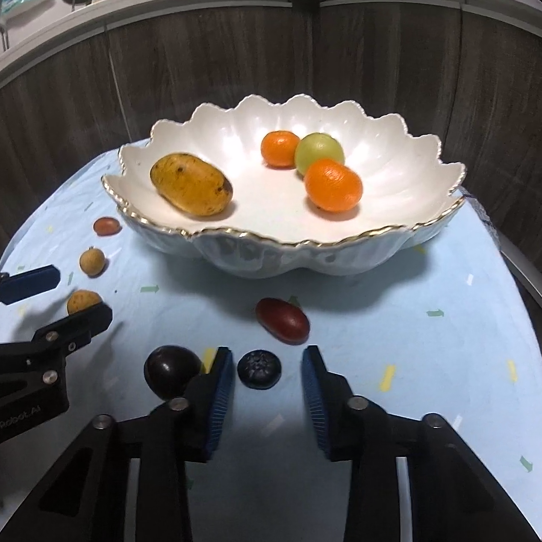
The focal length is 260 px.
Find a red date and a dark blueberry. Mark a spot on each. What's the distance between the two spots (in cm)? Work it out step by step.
Red date: pixel (283, 320), depth: about 13.7 cm
Dark blueberry: pixel (259, 369), depth: about 12.2 cm
Gap across the image: about 2.5 cm
Depth gap = 13.7 - 12.2 = 1.5 cm
Straight-line distance = sqrt(gap across the image^2 + depth gap^2) = sqrt(2.5^2 + 1.5^2) = 2.9 cm
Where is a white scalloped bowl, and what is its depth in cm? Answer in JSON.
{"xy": [306, 259], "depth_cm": 11.6}
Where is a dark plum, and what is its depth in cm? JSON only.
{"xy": [170, 370], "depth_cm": 11.3}
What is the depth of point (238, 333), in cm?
14.7
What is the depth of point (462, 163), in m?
0.280
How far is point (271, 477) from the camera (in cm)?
9.6
